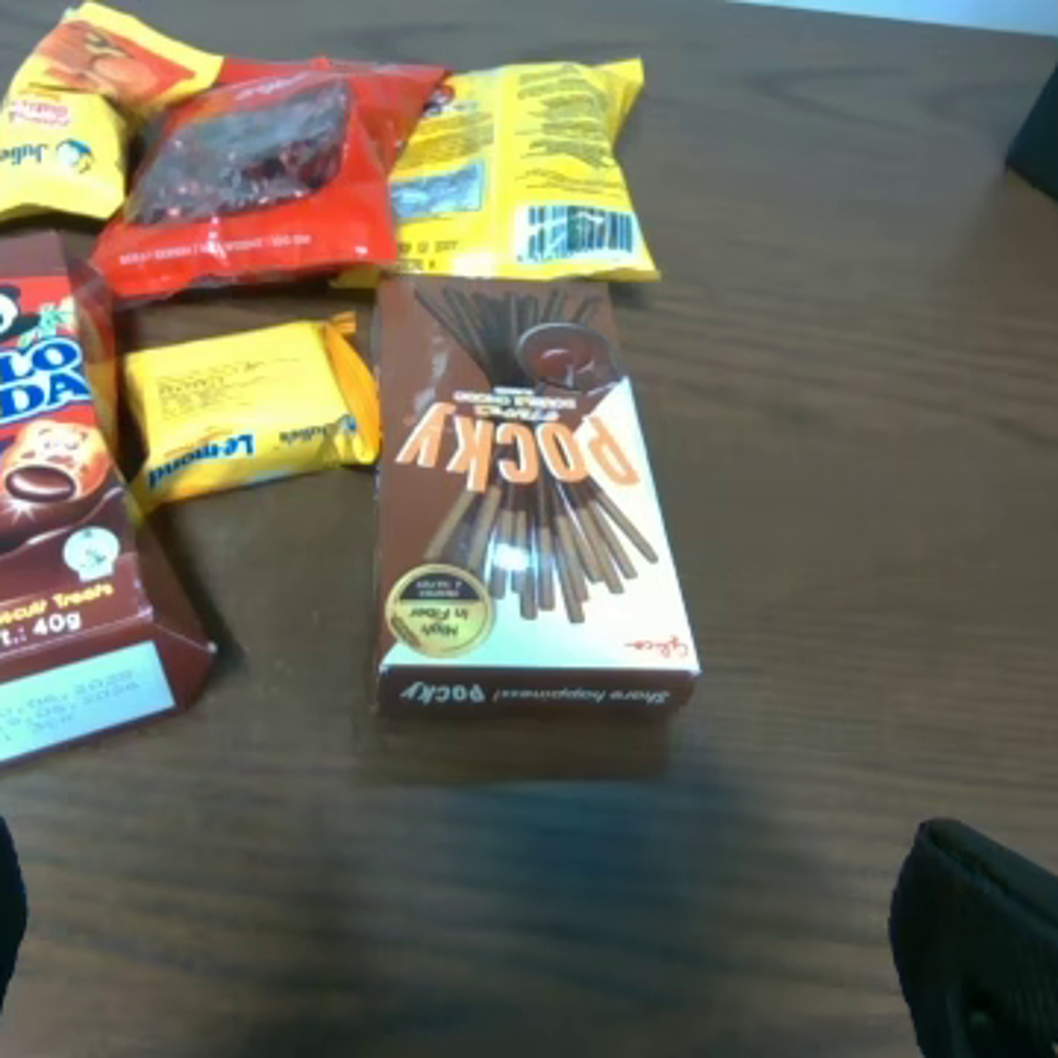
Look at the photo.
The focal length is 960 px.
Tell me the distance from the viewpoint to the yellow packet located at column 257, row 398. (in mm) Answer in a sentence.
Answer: The camera is separated from the yellow packet located at column 257, row 398 by 266 mm.
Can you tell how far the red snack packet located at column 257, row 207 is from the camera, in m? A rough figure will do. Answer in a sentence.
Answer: The camera sees the red snack packet located at column 257, row 207 at a depth of 0.31 m.
